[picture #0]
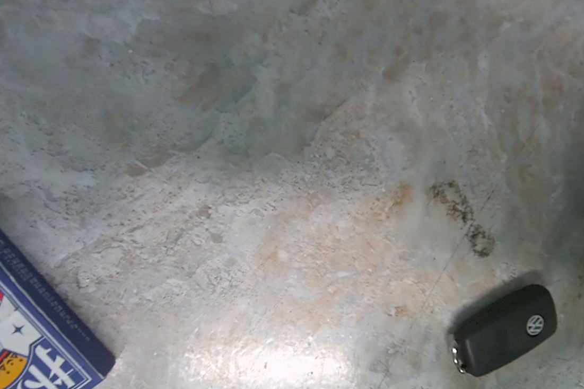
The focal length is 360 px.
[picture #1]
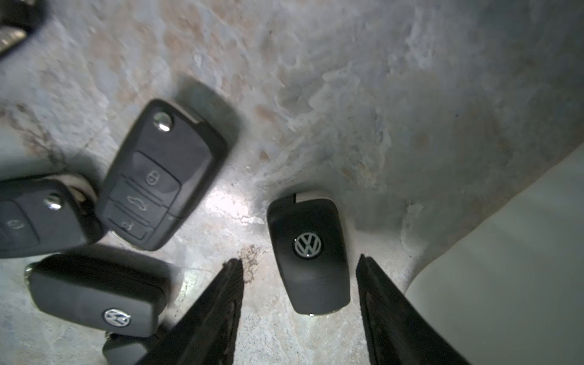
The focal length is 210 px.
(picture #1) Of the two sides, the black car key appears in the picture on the left.
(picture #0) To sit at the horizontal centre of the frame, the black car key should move left.
